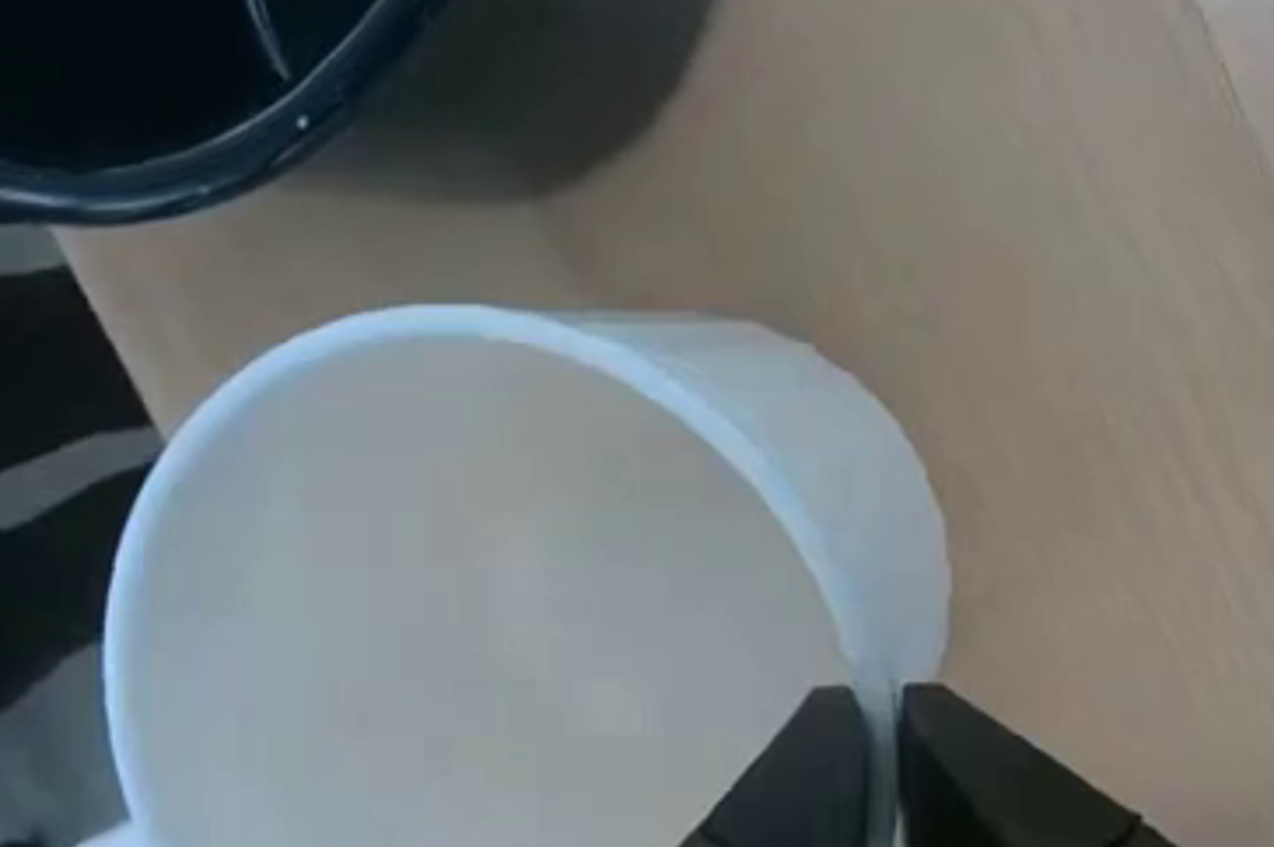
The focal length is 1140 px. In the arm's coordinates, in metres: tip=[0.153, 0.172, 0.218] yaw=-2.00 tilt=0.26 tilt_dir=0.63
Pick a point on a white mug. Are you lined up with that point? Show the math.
White mug: at (523, 540)
Spot straight below the gripper: (944, 522)
Error right in the picture: about -0.050 m
Error up in the picture: about 0.008 m
Picture right, in the arm's axes = (cos(yaw), sin(yaw)) = (cos(-2.00), sin(-2.00)) = (-0.416, -0.909)
Picture up, in the arm's axes = (-sin(yaw), cos(yaw)) = (0.909, -0.416)
Move = error right * picture right + error up * picture up = -0.050 * (-0.416, -0.909) + 0.008 * (0.909, -0.416) = (0.028, 0.042) m
Target = tip + move = (0.153, 0.172) + (0.028, 0.042) = (0.181, 0.214) m
Distance to move = sqrt(0.028^2 + 0.042^2) = 0.050 m
Lined up (within 0.02 m)? 0.050 >= 0.02, so no
